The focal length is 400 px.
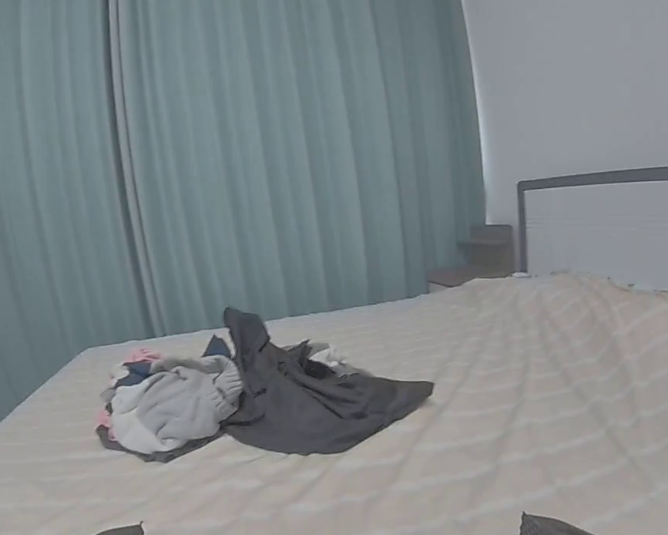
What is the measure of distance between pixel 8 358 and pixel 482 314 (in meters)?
2.14

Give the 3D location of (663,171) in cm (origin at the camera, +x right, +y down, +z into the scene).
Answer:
(100.8, -32.7, 102.8)

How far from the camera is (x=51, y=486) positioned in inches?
20.72

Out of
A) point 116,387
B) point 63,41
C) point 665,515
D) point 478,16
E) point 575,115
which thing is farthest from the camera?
point 478,16

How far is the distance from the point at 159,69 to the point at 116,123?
0.991 feet

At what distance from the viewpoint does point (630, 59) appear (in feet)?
3.58

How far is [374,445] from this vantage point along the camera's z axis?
0.59m

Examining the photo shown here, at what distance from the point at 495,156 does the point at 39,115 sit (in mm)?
2167

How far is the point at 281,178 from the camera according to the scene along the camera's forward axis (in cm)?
180.2

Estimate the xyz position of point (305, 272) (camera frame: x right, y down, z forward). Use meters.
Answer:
(-0.131, 0.022, 1.870)

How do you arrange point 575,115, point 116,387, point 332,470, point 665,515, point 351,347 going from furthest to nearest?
point 575,115, point 351,347, point 116,387, point 332,470, point 665,515

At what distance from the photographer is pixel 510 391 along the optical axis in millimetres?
707

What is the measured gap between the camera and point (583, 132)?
1360 mm

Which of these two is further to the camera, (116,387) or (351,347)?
(351,347)

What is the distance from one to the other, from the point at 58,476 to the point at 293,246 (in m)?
1.40

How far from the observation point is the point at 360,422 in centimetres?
62.7

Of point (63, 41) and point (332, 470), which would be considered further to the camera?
point (63, 41)

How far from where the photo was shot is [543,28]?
1.45 metres

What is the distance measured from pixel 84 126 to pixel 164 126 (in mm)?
373

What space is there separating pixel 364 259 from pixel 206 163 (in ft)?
2.79

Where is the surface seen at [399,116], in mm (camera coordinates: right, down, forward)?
(318, -738, 1909)

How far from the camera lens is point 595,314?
0.91 metres

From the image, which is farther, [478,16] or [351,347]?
[478,16]
